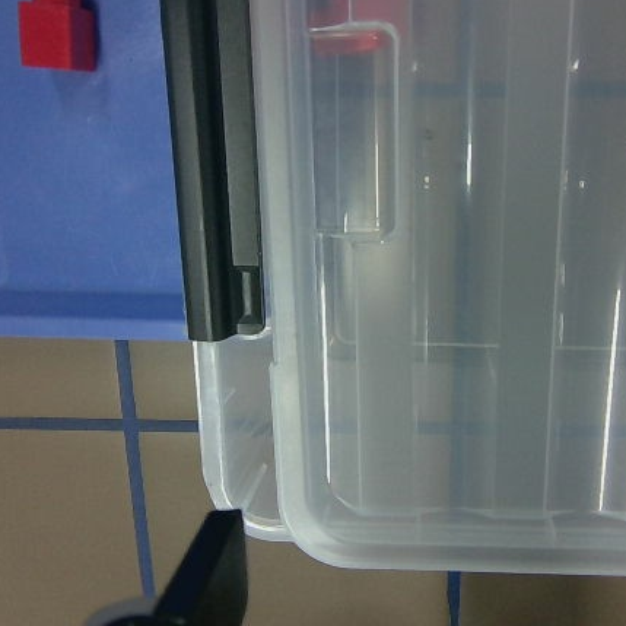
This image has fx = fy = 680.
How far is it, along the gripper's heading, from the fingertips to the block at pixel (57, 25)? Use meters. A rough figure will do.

That'd be 0.26 meters.

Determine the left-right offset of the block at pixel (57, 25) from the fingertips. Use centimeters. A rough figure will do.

Roughly 21 centimeters to the left.

